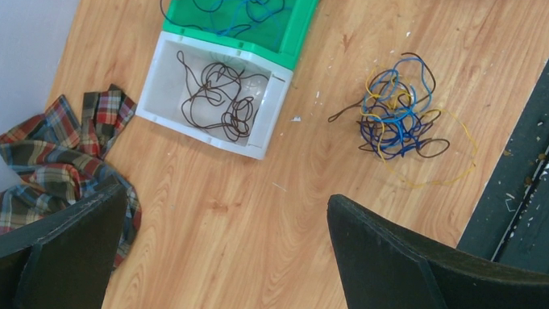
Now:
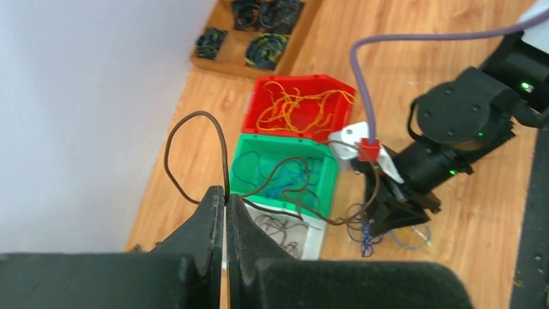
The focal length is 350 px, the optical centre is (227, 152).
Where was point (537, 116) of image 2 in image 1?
moved
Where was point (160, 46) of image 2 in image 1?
out of view
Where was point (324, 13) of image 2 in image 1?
out of view
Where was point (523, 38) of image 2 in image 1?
moved
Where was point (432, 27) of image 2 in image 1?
out of view
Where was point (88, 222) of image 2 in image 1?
out of view
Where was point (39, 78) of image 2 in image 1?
out of view
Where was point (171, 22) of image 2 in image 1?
out of view
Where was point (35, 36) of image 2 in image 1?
out of view
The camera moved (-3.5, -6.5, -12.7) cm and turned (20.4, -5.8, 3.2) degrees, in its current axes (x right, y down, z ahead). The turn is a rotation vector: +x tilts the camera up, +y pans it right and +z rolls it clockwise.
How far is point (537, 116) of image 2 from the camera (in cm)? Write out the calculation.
Match in image 1: it moved, so can't triangulate
Estimated depth ≈ 32.5 cm
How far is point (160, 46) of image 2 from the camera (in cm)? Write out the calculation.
Match in image 1: out of view, so can't triangulate
Estimated depth ≈ 82.0 cm
